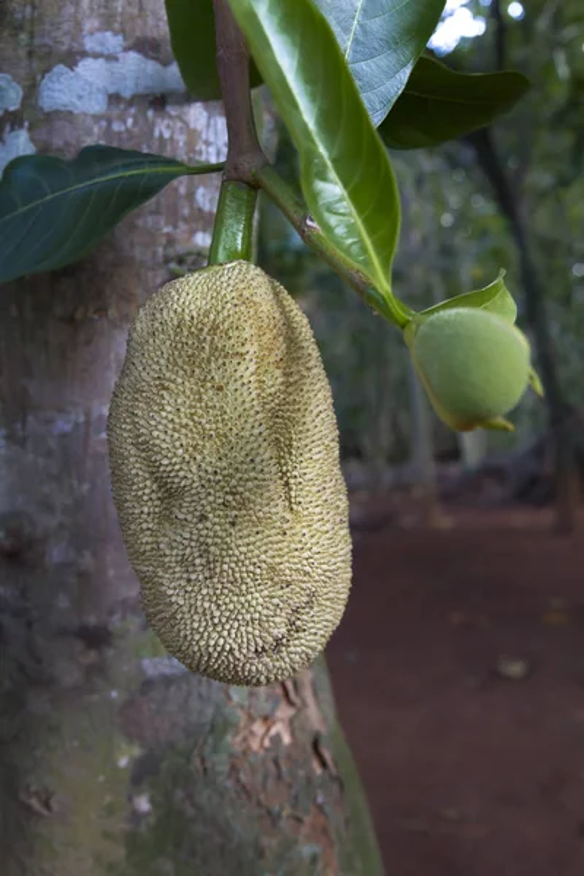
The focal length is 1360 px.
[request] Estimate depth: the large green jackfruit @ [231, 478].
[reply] 59.7cm
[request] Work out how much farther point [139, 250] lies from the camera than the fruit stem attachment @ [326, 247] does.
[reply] 22.6cm
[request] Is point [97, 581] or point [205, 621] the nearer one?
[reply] point [205, 621]
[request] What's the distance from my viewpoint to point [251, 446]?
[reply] 59.7cm
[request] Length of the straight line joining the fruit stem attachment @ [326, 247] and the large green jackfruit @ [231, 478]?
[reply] 11.4cm
